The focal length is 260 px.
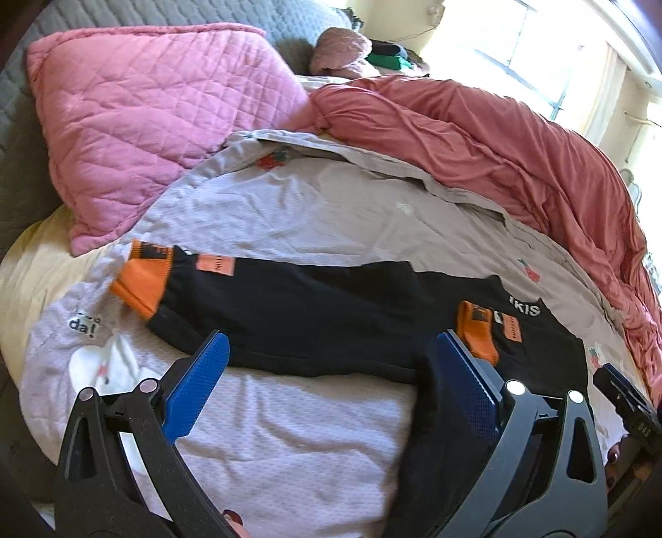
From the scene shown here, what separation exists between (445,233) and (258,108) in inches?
18.52

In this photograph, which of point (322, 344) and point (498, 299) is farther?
point (498, 299)

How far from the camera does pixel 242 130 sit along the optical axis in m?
0.453

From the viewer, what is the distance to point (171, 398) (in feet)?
0.201

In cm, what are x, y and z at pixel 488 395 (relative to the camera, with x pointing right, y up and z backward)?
(5.1, -4.2, -6.2)

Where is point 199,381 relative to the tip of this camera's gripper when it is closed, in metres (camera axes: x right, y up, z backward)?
(-0.050, -0.010, 0.050)

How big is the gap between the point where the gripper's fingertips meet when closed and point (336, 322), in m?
0.122

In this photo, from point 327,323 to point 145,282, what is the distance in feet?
0.597

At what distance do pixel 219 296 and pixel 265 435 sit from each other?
13.5cm

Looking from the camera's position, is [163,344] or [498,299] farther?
[498,299]

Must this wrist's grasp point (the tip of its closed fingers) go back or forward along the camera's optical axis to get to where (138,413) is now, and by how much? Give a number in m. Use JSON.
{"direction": "back", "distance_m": 0.082}

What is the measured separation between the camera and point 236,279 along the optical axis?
0.257m

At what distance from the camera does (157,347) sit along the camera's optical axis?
182 mm

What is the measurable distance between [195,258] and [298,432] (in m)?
0.206

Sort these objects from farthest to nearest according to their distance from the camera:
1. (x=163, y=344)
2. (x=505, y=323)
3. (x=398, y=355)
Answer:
(x=505, y=323), (x=398, y=355), (x=163, y=344)

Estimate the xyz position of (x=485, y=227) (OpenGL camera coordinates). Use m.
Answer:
(0.340, 0.080, -0.480)

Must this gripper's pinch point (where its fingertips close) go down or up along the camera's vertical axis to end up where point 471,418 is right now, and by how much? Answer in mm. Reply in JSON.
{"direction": "down", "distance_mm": 20}

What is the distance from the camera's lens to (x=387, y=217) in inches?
16.15

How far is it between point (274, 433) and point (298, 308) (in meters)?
0.124

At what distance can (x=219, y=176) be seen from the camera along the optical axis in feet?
1.216

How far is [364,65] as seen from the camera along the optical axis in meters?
0.900

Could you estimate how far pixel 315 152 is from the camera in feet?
1.460

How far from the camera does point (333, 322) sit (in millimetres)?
249

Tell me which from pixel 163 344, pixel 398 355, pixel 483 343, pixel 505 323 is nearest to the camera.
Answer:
pixel 163 344

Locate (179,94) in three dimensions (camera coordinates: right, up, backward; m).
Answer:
(-0.272, 0.305, -0.322)

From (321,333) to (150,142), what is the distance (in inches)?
14.54

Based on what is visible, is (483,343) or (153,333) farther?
(483,343)
